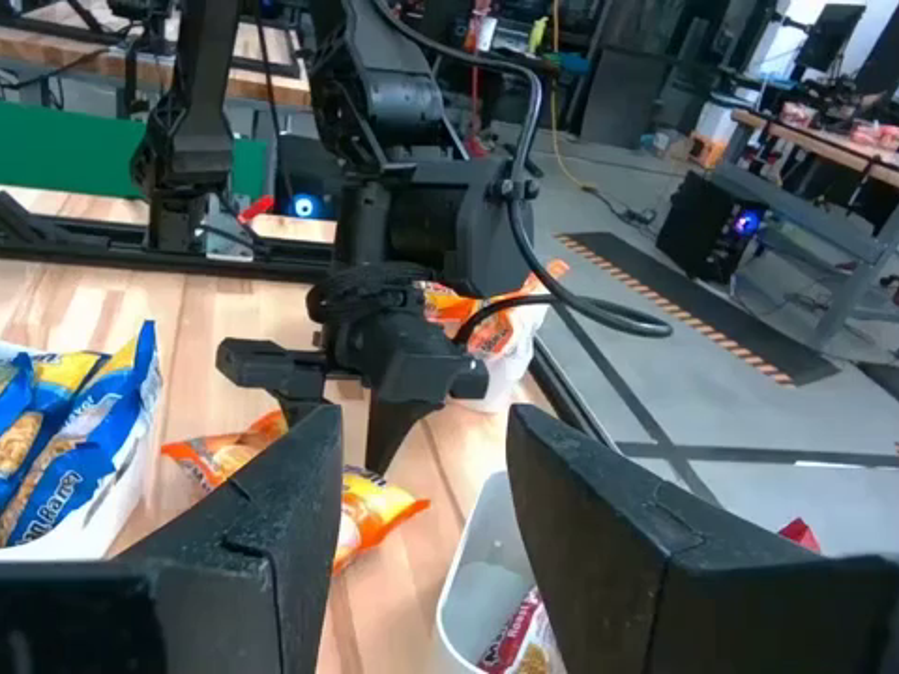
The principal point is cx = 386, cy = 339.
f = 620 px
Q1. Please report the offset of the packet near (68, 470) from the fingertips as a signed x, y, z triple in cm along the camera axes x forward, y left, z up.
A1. 16.4, 15.1, -4.2

